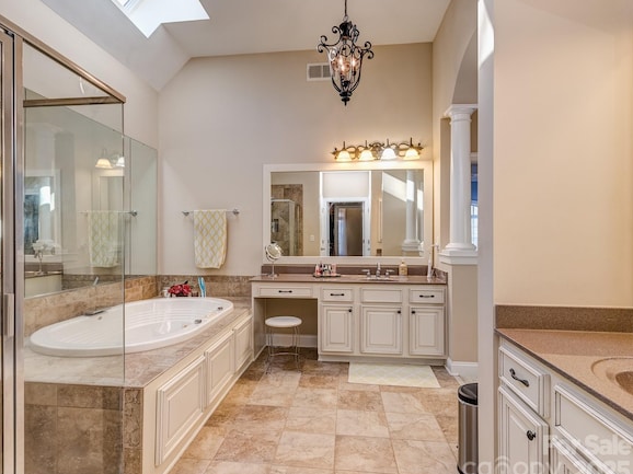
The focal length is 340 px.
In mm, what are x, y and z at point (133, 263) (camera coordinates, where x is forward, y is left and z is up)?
(3701, 2019, -289)

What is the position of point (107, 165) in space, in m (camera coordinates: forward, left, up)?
(2.89, 1.80, 0.61)

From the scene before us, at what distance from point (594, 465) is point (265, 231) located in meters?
3.48

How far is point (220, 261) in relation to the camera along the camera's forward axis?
4.06 metres

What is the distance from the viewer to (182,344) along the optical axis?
2.31 metres

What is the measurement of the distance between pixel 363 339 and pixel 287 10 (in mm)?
3378

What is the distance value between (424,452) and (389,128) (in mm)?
3196

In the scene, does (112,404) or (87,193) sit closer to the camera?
(112,404)

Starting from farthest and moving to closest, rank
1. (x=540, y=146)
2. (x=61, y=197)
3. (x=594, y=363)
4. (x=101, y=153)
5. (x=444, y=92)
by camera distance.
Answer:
(x=444, y=92) → (x=101, y=153) → (x=61, y=197) → (x=540, y=146) → (x=594, y=363)

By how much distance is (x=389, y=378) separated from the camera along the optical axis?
3247 mm

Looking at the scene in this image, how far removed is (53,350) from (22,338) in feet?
1.73

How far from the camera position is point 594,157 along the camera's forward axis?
155 centimetres

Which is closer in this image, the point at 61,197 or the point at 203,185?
the point at 61,197

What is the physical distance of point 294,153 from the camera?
13.4 ft

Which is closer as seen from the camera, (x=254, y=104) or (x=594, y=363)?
(x=594, y=363)

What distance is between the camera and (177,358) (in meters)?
2.07

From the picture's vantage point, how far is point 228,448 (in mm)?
2131

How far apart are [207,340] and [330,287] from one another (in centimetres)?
147

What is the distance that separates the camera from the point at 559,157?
1.56 m

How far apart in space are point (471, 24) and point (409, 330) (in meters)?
2.74

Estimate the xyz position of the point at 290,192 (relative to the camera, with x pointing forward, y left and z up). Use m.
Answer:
(4.12, 0.32, 0.54)

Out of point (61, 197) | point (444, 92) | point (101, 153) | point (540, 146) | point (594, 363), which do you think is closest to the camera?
point (594, 363)

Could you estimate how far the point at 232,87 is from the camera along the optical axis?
13.6 feet
